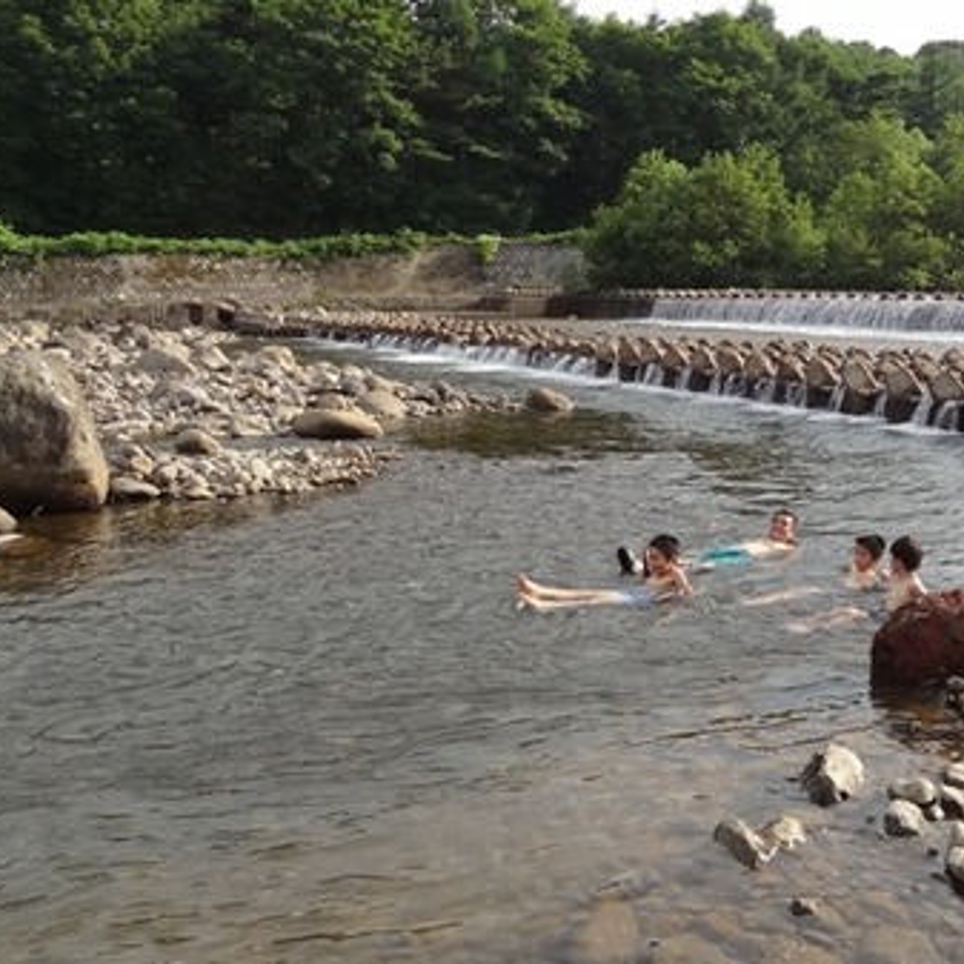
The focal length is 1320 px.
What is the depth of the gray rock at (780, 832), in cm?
653.9
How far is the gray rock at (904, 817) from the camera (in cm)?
658.6
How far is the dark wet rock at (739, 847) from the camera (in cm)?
640.6
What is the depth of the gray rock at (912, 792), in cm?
688.3
